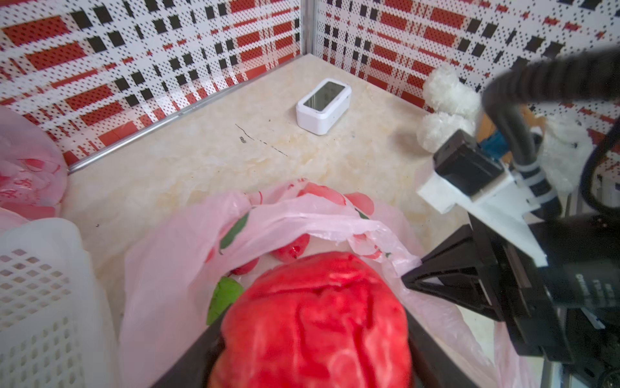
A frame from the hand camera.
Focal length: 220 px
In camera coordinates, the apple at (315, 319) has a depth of 6.6 centimetres.
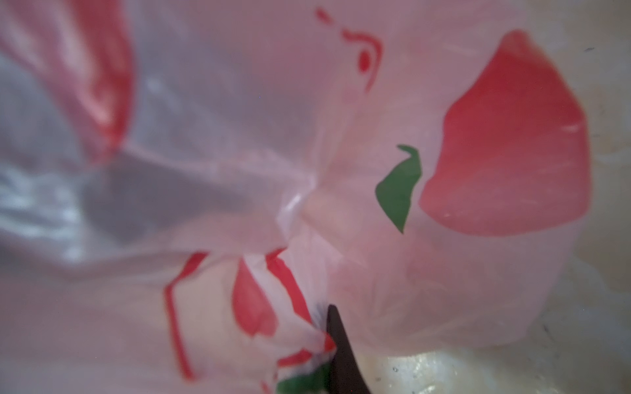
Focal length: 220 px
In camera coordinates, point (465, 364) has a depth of 11.1 centimetres.
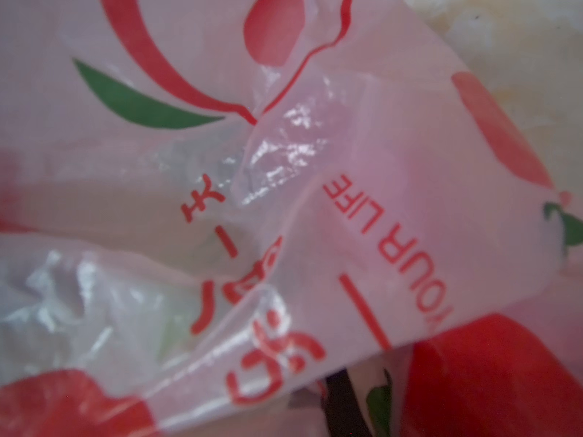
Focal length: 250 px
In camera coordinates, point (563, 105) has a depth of 10.3 centimetres.
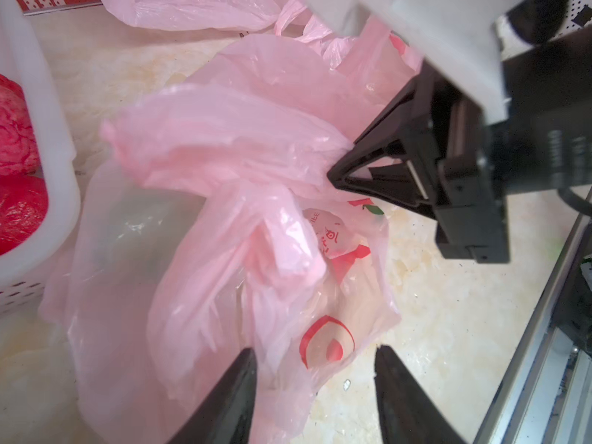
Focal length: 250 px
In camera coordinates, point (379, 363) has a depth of 8.3 centimetres.
